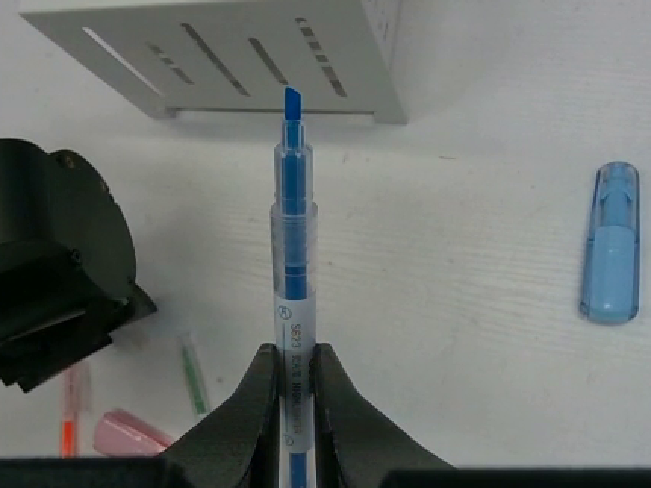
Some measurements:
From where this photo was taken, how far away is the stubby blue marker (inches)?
12.0 inches
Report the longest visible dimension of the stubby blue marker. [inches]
3.4 inches
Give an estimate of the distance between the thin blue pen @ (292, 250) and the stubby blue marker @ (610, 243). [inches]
9.5 inches
